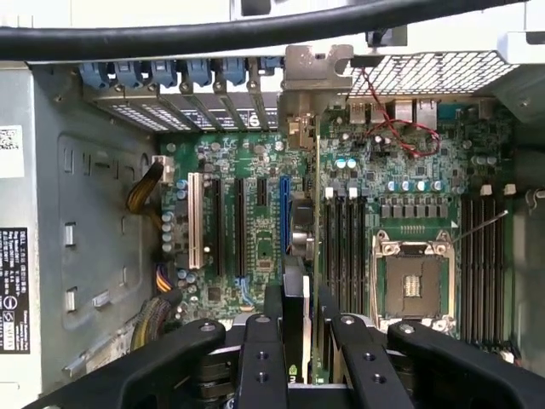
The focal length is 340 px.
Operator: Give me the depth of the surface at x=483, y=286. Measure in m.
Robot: 0.302 m
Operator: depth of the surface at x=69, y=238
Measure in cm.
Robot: 19.2 cm
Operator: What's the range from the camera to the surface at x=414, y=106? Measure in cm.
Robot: 27.5 cm
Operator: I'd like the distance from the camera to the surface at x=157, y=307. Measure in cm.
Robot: 23.9 cm
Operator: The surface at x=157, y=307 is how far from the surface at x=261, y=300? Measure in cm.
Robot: 10.2 cm
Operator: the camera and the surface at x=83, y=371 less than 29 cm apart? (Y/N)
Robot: Y
